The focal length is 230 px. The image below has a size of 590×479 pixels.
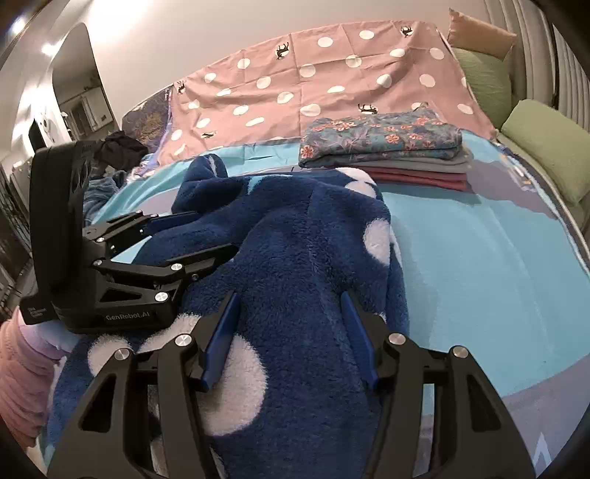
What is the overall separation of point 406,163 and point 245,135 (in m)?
0.594

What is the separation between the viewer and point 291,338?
90 millimetres

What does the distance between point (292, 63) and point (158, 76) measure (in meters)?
0.935

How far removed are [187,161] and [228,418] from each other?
30.76 inches

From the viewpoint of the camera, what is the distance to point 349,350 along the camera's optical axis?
84 millimetres

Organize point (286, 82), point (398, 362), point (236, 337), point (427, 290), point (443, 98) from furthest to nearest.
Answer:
point (286, 82), point (443, 98), point (427, 290), point (236, 337), point (398, 362)

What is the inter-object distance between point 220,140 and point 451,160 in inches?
28.74

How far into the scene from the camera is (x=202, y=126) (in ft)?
2.894

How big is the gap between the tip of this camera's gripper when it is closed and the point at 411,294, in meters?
0.096

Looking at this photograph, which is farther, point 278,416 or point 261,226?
point 261,226

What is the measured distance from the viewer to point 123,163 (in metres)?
0.918

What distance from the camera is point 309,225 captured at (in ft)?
0.438

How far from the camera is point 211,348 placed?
7.2 centimetres

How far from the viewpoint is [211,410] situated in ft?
0.218

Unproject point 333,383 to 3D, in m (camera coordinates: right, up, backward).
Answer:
(0.016, -0.055, -0.074)

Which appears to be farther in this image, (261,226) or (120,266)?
(261,226)

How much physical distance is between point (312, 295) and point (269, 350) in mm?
32

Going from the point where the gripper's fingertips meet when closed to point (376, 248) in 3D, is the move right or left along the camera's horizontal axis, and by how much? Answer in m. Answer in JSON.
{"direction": "right", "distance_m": 0.048}

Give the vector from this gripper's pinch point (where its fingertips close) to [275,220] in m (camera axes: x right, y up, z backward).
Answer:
(-0.011, 0.049, -0.014)

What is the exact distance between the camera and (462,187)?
9.51 inches

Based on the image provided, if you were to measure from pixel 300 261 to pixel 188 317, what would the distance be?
0.065 m

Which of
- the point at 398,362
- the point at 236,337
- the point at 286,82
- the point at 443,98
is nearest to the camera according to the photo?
the point at 398,362

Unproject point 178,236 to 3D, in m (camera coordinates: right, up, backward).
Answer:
(-0.083, 0.003, -0.151)

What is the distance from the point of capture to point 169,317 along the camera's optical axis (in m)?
0.098

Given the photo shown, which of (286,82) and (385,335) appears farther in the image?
(286,82)

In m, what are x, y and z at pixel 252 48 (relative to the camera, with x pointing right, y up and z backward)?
(-0.201, 0.970, -0.827)

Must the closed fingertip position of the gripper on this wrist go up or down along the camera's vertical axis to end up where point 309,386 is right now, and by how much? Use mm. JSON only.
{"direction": "down", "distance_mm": 20}
